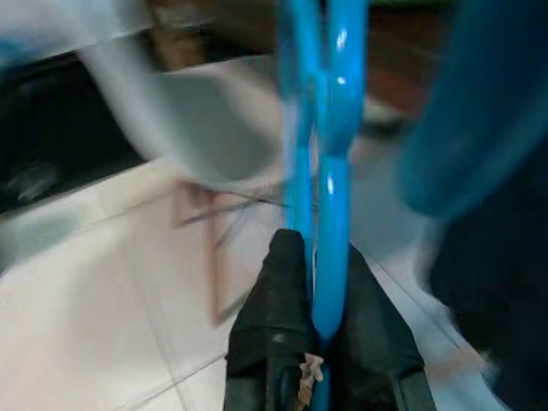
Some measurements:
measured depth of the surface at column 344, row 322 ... 6.6 cm
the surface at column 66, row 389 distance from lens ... 84.8 cm
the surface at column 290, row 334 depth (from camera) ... 6.4 cm
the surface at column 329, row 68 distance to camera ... 6.4 cm
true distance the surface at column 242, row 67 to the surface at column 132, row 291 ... 64.6 cm
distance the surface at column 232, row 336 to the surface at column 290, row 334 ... 1.2 cm
